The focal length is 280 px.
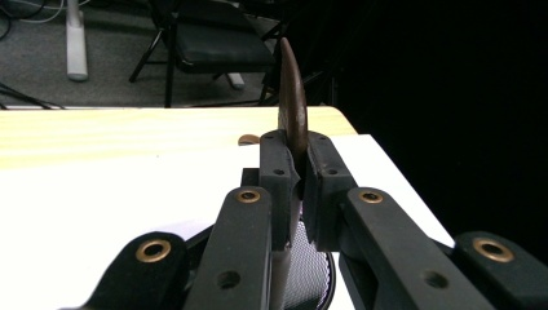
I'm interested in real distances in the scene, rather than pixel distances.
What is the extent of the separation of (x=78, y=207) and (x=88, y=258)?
52mm

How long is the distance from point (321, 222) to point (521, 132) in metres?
1.063

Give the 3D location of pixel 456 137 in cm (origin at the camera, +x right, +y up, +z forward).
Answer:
(65.6, 6.3, 100.0)

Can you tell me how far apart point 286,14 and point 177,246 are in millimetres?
1234

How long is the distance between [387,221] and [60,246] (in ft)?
0.898

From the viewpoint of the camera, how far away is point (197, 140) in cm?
39.1

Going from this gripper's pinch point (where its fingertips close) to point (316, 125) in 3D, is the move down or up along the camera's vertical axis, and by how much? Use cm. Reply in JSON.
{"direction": "up", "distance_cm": 5.6}

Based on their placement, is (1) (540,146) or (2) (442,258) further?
(1) (540,146)

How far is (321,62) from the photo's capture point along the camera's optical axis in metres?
1.401

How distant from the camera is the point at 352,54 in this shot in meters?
1.331

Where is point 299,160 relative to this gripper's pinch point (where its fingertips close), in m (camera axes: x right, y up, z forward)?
(-0.001, 0.000, -0.011)

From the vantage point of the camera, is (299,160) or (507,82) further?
(507,82)

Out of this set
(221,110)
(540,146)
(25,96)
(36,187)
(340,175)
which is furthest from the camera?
(25,96)

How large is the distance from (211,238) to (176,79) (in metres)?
1.458

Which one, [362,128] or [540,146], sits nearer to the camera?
[540,146]

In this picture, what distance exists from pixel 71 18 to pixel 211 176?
55.49 inches

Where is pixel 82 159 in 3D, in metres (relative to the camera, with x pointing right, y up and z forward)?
(-0.212, -0.005, 0.308)

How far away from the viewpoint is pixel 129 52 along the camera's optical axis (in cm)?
138.2

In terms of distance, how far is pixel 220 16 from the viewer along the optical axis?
1.066 meters

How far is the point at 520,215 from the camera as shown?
86.6 centimetres

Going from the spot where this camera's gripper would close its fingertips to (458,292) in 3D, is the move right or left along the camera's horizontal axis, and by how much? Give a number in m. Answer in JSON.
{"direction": "right", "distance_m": 0.021}

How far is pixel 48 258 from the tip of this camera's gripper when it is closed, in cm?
23.9

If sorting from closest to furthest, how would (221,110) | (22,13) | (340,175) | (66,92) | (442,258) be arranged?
(442,258), (340,175), (221,110), (66,92), (22,13)

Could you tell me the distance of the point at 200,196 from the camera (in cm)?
31.6

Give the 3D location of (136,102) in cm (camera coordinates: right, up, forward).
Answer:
(-59.0, 22.5, 119.7)

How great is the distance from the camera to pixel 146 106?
3.955ft

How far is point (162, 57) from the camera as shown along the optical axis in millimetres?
1372
